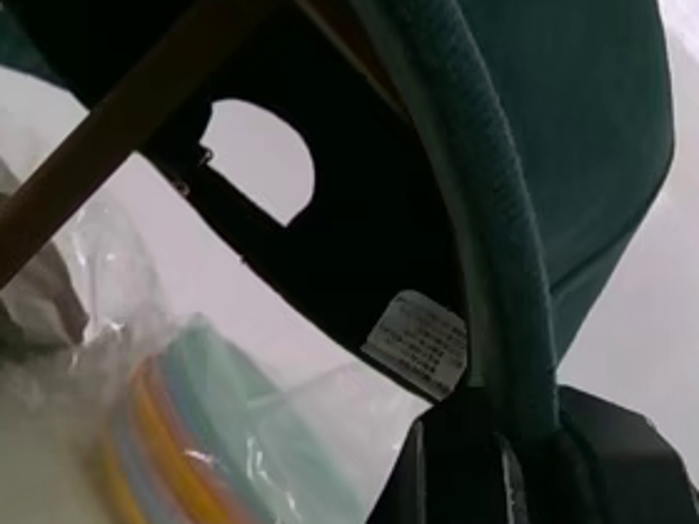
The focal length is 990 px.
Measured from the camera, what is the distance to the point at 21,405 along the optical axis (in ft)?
1.523

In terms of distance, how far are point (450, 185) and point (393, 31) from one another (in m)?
0.013

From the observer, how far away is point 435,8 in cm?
7.8

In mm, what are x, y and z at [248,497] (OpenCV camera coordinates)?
(-46, 108, 445)

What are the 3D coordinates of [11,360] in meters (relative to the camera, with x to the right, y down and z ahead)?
(-0.156, 0.046, 0.453)

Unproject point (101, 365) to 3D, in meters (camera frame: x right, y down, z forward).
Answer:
(-0.123, 0.052, 0.487)

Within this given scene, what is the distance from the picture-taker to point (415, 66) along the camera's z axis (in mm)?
79

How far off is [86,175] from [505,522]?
115 mm

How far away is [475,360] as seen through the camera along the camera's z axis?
90 millimetres

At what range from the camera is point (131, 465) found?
0.457m

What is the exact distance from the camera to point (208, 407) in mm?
472

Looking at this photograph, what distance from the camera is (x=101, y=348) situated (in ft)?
1.606

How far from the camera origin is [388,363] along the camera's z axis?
16.5cm

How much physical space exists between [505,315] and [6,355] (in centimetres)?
40.6

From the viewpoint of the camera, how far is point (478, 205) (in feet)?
0.264

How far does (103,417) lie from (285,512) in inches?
4.10
